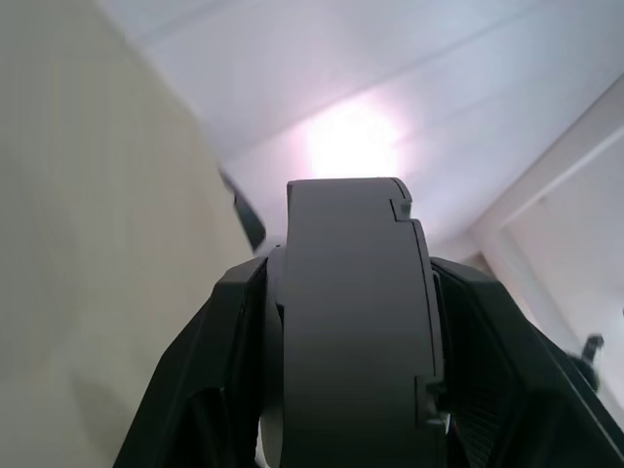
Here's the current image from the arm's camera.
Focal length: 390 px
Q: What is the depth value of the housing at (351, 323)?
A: Approximately 0.071 metres.
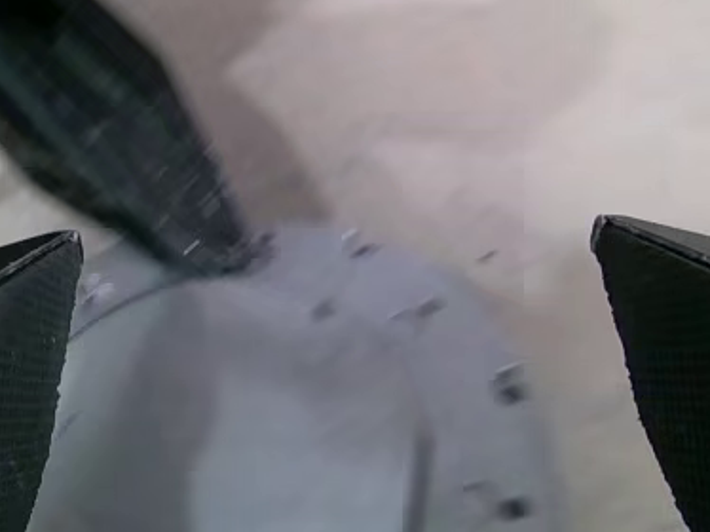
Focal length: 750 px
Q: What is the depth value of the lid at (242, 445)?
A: Approximately 0.109 metres.
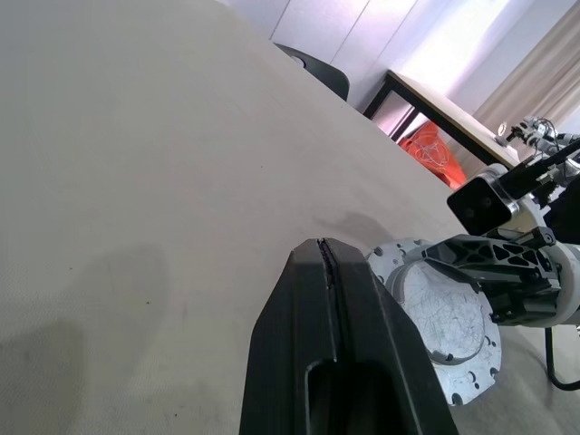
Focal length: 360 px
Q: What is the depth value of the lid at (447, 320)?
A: Approximately 0.186 metres.
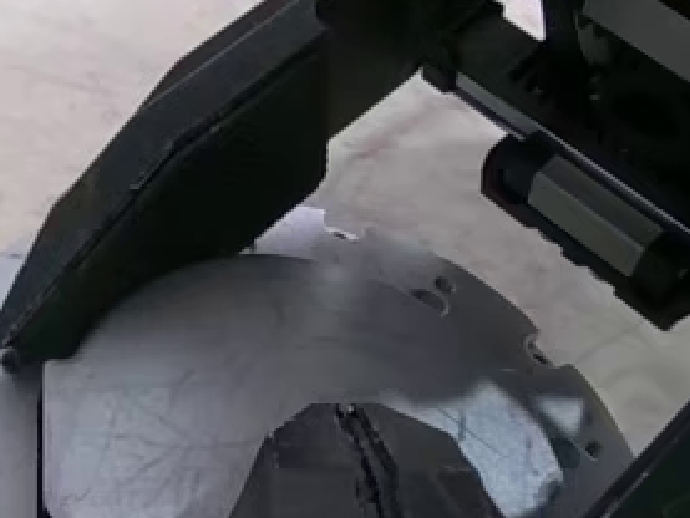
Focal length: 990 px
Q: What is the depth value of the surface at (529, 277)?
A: Approximately 0.206 metres.
